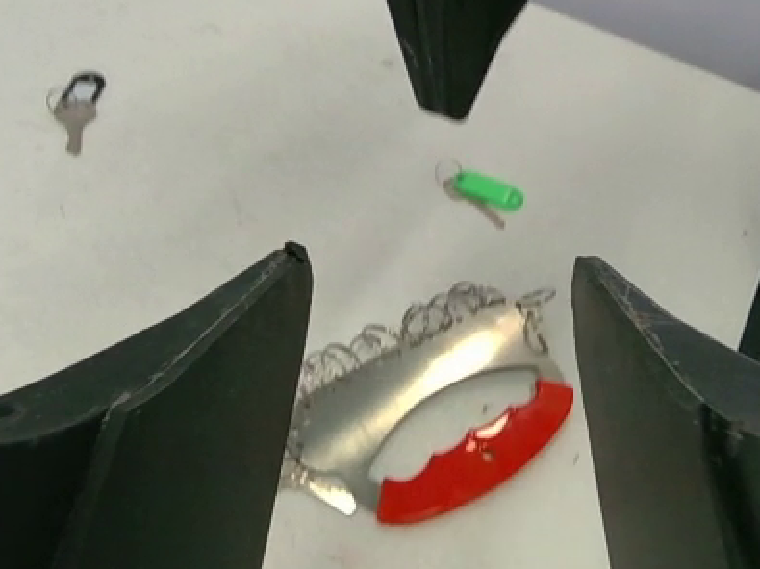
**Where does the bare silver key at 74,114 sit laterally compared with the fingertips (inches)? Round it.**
10 inches to the left.

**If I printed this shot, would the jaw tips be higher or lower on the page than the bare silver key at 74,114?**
Lower.

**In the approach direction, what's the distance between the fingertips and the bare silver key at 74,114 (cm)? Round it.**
27 centimetres.

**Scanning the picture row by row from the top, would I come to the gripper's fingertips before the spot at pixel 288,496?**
Yes.

